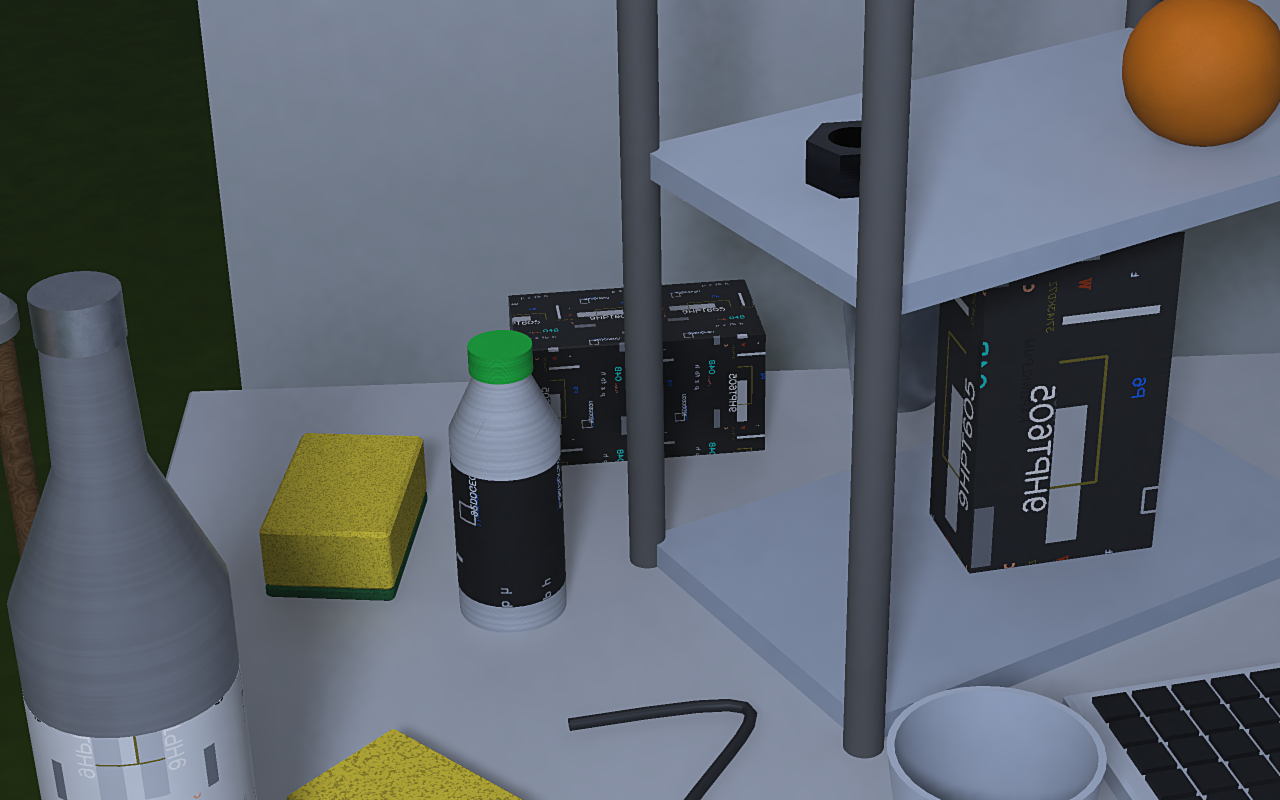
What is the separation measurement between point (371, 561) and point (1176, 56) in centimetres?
44.6

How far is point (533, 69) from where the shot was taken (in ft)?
4.911

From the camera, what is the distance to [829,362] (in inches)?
63.35

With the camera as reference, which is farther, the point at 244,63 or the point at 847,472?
the point at 244,63

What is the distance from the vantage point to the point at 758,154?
1035 mm

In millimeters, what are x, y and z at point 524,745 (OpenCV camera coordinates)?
(-52, 154, 1016)

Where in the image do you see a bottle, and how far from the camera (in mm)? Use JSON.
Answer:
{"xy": [119, 587], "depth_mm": 759}

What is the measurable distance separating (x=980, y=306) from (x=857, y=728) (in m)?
0.203

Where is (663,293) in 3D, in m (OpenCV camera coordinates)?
(0.013, -0.059, 1.257)

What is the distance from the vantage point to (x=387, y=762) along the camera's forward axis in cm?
96.8

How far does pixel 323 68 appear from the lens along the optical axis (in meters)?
1.490

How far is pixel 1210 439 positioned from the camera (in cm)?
124.9

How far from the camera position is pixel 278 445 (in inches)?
49.66

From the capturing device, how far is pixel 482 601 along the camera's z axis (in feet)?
3.576

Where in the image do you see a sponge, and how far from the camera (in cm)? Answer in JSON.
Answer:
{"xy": [344, 517], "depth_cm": 111.7}

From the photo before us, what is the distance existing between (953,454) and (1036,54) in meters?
0.209

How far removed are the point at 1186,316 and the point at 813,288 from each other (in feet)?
0.873

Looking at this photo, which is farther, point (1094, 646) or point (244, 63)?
point (244, 63)

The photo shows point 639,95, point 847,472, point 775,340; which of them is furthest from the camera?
point 775,340
